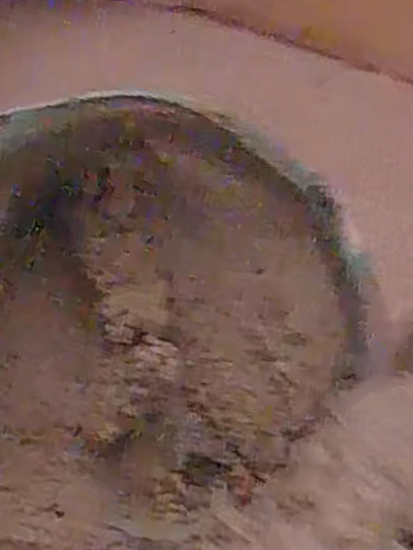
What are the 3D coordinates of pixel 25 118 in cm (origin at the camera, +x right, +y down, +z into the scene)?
(-9.4, -8.1, 35.6)

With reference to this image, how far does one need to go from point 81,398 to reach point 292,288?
13.2cm

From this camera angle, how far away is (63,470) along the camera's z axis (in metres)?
0.384

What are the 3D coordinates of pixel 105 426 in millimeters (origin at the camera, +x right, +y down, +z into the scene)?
(-55, 81, 392)

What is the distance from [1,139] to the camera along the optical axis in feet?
1.171

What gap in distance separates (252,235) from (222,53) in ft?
0.866

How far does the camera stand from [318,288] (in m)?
0.410

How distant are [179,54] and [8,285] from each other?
0.315 meters

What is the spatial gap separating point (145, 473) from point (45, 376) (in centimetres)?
7.3

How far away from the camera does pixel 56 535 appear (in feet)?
1.219

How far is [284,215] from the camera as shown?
0.401 metres

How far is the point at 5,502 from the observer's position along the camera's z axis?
37.2cm

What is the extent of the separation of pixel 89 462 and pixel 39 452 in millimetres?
27

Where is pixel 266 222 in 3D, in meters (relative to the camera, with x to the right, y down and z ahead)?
(0.033, -0.030, 0.402)

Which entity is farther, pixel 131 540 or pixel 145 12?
pixel 145 12

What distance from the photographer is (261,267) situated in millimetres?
407

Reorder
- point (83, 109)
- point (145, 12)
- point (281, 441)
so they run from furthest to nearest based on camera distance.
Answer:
point (145, 12)
point (281, 441)
point (83, 109)

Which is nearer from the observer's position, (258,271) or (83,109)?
(83,109)

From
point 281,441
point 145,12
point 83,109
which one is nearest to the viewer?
point 83,109

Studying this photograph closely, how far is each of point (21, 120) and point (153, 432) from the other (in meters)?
0.181

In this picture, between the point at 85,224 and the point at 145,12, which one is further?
the point at 145,12

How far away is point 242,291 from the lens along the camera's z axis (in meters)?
0.407

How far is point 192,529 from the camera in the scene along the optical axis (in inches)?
14.93
